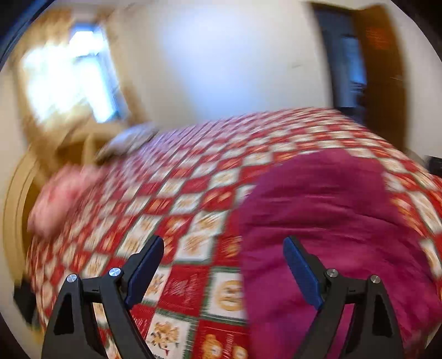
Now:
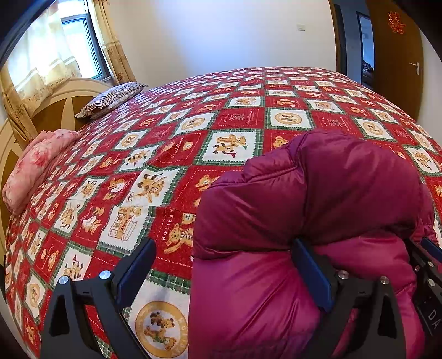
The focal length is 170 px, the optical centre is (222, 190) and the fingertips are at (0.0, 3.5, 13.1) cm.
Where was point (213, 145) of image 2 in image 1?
[243, 195]
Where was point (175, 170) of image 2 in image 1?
[221, 215]
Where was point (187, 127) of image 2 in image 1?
[219, 181]
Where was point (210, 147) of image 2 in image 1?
[242, 197]
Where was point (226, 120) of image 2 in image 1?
[248, 176]
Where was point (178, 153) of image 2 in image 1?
[219, 202]
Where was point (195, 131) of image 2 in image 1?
[227, 185]
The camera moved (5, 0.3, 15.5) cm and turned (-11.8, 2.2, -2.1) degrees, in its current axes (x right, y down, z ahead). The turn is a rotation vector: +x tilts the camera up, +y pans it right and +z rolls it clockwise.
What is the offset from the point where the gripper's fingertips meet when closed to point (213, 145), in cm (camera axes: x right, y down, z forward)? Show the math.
Same point in image 1: (243, 195)
Lens distortion: small
Corrected for the turn = (243, 195) rotated by (11.8, -2.2, 2.1) degrees = (237, 160)
Disparity in x = 237 - 213 = 24 px
Pixels from centre = 237 - 222 = 15 px
Depth = (focal length * move right - pixels from centre * move ahead) / disparity = (170 * 5 - 15 * 15.5) / 24 = (850 - 232.5) / 24 = 617.5 / 24 = 25.7 cm
Right of the camera ~ -1.5 cm
Down from the camera ~ -7.0 cm
Offset = (right, down, depth) - fingertips = (-1.5, -7.0, 25.7) - (0.0, 3.5, 13.1) = (-1.5, -10.5, 12.6) cm
Between the fingers? no
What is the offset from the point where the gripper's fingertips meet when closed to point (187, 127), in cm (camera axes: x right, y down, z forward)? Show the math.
Same point in image 1: (219, 181)
Lens distortion: too large to triangulate
Depth by eye ~ 33.1 cm
Right of the camera ~ -7.3 cm
Down from the camera ~ -12.9 cm
Offset = (right, down, depth) - fingertips = (-7.3, -12.9, 33.1) - (0.0, 3.5, 13.1) = (-7.3, -16.4, 20.0) cm
Between the fingers? no
